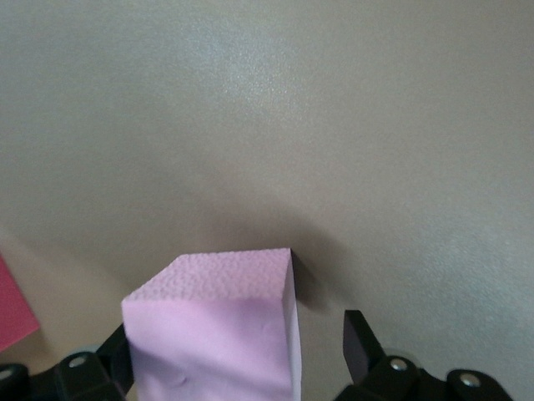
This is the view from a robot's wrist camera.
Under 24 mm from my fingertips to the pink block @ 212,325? no
